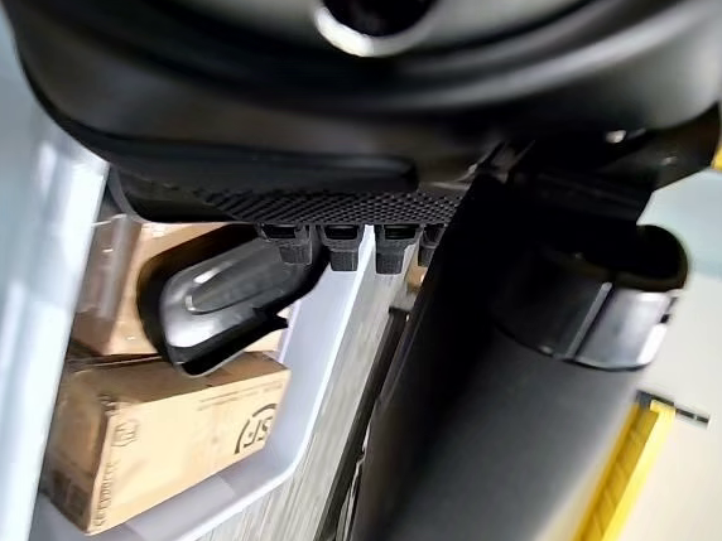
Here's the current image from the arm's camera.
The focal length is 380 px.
**Question:** What's the camera depth reading for the spot at (542, 342)?
**Answer:** Approximately 5.1cm.

**Question:** Roughly how much farther back than the spot at (399, 198) is the spot at (245, 378)?
**Answer:** Approximately 42.5cm.

**Question:** In terms of distance to the camera, which is greater: the spot at (431, 386) or the spot at (179, 363)?
**Answer:** The spot at (179, 363).

**Question:** What's the camera's distance to the spot at (75, 254)?
**Answer:** Approximately 25.7cm.

**Question:** Give me the depth of the spot at (139, 507).
**Answer:** Approximately 39.3cm.

**Question:** If you stretched a string from the spot at (431, 386) straight to the spot at (399, 198), how long would it be?
**Answer:** Approximately 4.0cm.

**Question:** how far apart the spot at (542, 342) and the spot at (139, 507)
**Answer:** Approximately 49.0cm.

**Question:** What's the as-the-crow-flies distance from the spot at (75, 254) to the spot at (245, 378)?
**Answer:** Approximately 29.6cm.

